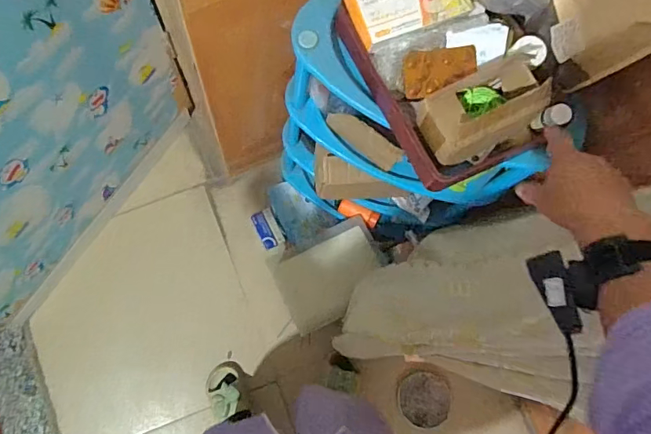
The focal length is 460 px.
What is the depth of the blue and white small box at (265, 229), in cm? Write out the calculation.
Edges: (258, 211), (277, 247)
Physical span ≈ 11.7 cm
Apparent span = √((277 - 258)² + (247 - 211)²) = 41 px
Distance from the camera = focal length · physical span / apparent span = 460 · 11.7 / 41 = 131.3 cm
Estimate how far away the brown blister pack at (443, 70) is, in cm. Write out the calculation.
Edges: (401, 77), (476, 69)
Physical span ≈ 10.8 cm
Apparent span = √((476 - 401)² + (77 - 69)²) = 75 px
Distance from the camera = focal length · physical span / apparent span = 460 · 10.8 / 75 = 66.2 cm
